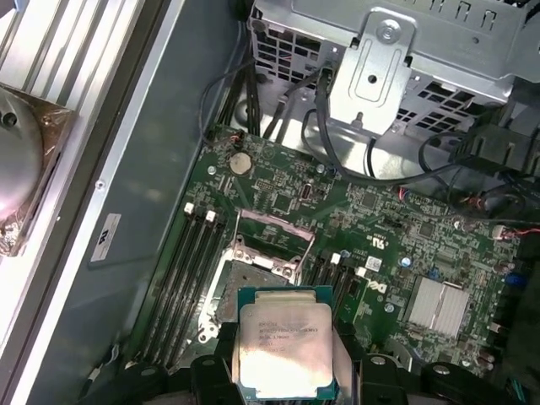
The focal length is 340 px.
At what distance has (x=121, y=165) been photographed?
169 millimetres

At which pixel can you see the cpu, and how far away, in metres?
(286, 341), 0.148 metres

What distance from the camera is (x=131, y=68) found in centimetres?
16.5

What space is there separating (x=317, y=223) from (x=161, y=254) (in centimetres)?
14.6

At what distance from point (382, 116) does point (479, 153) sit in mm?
74

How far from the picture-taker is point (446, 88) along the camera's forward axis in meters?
0.241

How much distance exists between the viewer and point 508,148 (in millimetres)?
234

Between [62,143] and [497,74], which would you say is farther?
[62,143]

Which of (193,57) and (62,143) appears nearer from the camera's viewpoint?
(193,57)

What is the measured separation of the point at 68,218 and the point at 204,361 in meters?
0.102

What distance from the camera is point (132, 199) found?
0.702 ft

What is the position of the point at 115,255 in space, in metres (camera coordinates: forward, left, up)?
(0.220, 0.101, -0.032)

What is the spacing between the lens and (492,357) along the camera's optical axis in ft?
0.950

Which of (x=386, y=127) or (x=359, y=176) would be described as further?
(x=359, y=176)

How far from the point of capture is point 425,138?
329 mm

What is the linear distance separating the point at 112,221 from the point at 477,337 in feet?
1.038

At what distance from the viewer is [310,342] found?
0.148 m

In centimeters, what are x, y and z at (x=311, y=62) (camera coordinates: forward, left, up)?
(27.4, -3.6, 11.9)
